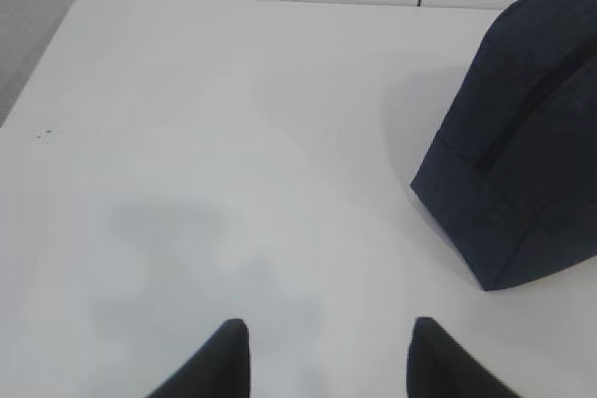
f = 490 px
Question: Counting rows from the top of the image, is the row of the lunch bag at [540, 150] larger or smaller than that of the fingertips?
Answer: Smaller

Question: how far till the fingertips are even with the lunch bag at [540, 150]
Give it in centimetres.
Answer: 18.5 cm

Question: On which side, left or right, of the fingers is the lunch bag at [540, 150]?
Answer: Right

